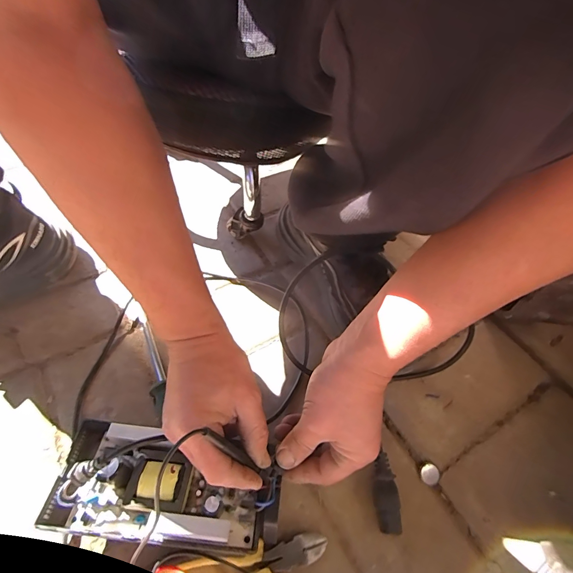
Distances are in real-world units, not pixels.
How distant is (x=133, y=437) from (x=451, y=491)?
29.2cm

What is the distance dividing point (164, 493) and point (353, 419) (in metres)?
0.156

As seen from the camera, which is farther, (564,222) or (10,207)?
(10,207)

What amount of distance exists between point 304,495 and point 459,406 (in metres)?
0.186

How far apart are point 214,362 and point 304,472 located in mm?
122

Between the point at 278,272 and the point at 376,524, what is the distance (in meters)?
0.300

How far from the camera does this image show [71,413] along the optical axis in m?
0.351

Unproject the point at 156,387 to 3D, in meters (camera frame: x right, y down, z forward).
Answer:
(-0.134, 0.104, 0.356)

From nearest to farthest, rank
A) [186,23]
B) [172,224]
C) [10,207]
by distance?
[172,224]
[186,23]
[10,207]

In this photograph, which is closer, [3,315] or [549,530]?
[549,530]

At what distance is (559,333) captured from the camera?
43.5cm

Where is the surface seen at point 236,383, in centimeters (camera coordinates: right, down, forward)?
(-3.7, 7.3, 26.0)

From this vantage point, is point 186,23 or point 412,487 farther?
point 412,487

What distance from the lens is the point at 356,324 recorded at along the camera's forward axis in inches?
10.89

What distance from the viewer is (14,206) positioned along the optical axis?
0.386 m

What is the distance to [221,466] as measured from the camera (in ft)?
0.788

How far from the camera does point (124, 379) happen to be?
0.378 metres

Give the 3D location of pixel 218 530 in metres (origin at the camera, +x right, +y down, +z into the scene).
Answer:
(-0.050, 0.179, 0.251)

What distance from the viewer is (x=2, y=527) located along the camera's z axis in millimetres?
293

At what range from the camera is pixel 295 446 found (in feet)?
0.934

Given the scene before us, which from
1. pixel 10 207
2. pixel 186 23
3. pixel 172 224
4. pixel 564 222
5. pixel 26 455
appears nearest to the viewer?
pixel 564 222

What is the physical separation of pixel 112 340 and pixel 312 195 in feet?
0.933

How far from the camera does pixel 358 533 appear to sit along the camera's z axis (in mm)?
305
